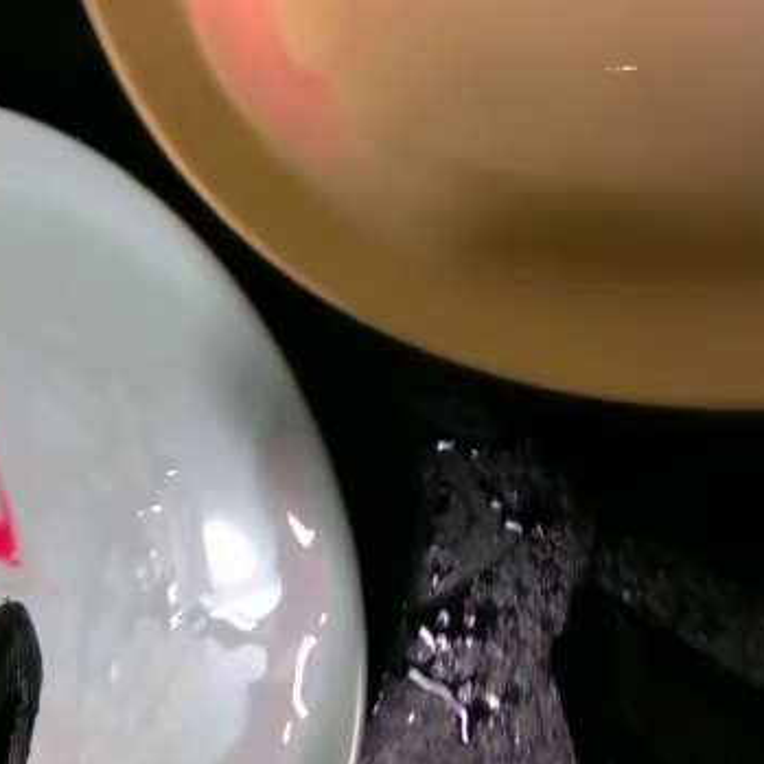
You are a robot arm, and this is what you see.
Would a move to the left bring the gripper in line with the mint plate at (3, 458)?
Yes.
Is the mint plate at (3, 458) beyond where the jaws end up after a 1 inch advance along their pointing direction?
Yes.
